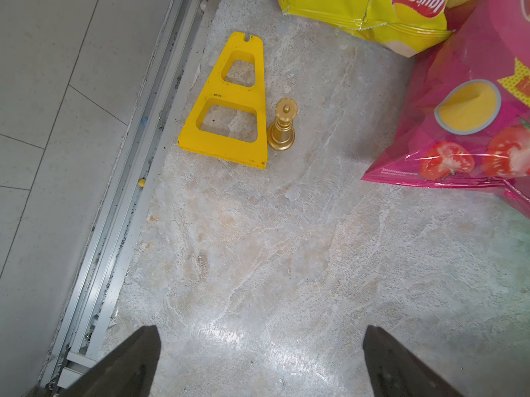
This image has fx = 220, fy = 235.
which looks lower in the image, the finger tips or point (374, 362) point (374, 362)
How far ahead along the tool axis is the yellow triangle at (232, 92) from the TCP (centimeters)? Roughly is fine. 20 centimeters
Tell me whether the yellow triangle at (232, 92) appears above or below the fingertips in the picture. above
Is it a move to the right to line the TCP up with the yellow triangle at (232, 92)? nope
